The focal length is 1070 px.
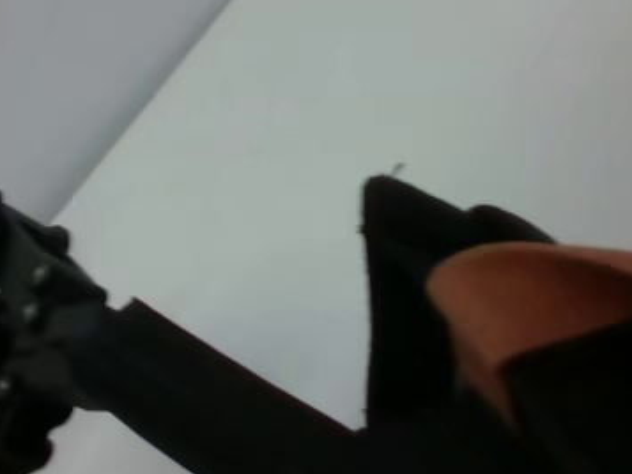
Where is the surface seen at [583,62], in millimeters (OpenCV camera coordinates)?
(130, -85, 519)

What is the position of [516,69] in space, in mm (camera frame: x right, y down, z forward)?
(102, -86, 546)

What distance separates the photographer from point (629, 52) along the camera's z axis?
503mm

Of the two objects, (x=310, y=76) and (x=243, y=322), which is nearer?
(x=243, y=322)

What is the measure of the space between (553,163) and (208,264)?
0.22 meters

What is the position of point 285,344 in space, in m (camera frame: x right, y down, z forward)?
(-0.015, 0.053, 0.537)

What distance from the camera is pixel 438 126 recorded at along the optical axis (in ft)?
1.83

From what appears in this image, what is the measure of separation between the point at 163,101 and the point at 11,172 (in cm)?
11.8

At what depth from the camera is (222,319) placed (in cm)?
58.0

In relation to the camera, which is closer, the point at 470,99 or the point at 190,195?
the point at 470,99

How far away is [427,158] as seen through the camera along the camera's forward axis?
21.59 inches

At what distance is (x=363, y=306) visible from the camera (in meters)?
0.52

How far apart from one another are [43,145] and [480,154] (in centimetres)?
36.7

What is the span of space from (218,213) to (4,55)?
20.9 cm

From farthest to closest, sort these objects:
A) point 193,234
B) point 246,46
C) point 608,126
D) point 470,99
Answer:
point 246,46, point 193,234, point 470,99, point 608,126

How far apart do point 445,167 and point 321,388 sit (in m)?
0.13

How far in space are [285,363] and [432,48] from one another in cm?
20.0

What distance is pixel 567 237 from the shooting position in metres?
0.46

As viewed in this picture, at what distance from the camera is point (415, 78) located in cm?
59.5

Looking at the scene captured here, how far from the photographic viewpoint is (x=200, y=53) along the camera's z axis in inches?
30.30

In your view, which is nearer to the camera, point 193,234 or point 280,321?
point 280,321

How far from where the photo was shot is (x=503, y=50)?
560 millimetres

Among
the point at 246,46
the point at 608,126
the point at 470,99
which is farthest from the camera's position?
the point at 246,46
